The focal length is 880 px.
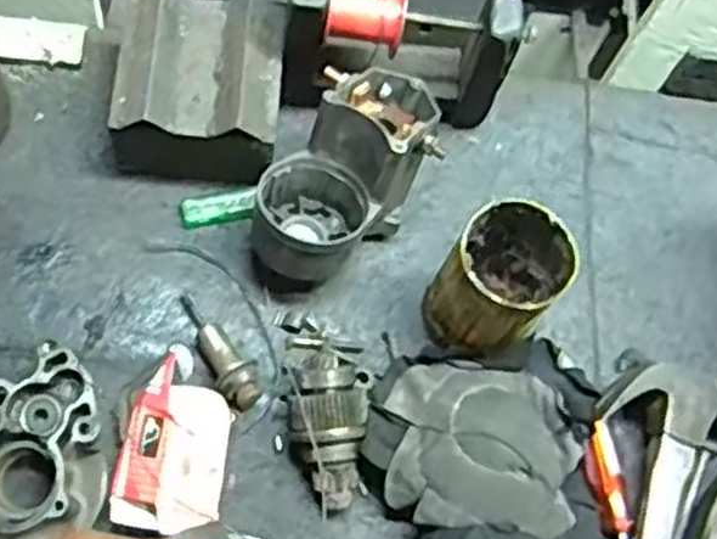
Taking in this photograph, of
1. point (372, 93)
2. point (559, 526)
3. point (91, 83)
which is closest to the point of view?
point (559, 526)

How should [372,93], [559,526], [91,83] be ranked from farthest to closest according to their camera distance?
[91,83] → [372,93] → [559,526]

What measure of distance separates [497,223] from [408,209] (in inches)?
3.96

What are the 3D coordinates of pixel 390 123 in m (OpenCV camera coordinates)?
(0.021, -0.104, 0.634)

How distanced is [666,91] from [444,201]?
225 millimetres

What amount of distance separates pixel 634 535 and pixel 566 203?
0.260 m

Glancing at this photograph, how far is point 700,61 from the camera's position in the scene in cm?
75.7

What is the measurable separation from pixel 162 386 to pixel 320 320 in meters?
0.137

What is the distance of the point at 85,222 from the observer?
26.02 inches

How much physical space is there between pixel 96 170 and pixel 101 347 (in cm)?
14.9

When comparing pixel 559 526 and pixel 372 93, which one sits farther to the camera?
pixel 372 93

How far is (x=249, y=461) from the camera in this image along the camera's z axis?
0.609 meters

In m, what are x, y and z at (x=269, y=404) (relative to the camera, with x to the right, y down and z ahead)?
(-0.065, 0.096, 0.622)

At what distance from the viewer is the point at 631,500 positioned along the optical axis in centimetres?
62.7

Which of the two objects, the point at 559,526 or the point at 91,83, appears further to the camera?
the point at 91,83

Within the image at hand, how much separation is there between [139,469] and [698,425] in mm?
377

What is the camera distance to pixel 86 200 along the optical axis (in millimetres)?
668

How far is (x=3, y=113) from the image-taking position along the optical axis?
49.2 centimetres

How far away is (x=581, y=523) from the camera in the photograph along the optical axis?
61.1 centimetres

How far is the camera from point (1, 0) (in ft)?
2.805

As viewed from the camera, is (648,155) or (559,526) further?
(648,155)

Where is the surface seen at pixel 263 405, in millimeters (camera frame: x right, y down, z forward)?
(-69, 97, 622)

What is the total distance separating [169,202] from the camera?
2.210 feet
